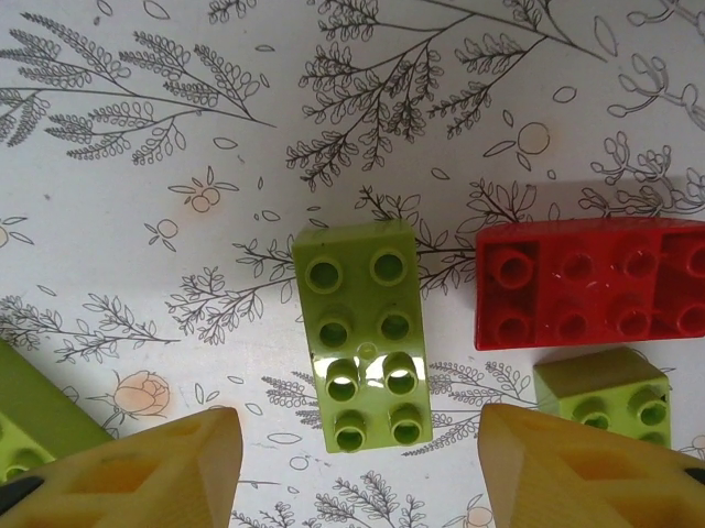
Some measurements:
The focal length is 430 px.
A horizontal scan of the image sees the red brick at pixel x=589, y=284 before the lime-green brick at pixel x=362, y=336. At which edge, left or right, does the scan finish?
=> left
If the red brick at pixel x=589, y=284 started tipping sideways toward the lime-green brick at pixel x=362, y=336, which side of the red brick at pixel x=589, y=284, left or right as the camera sees it, would need a brace?
=> left
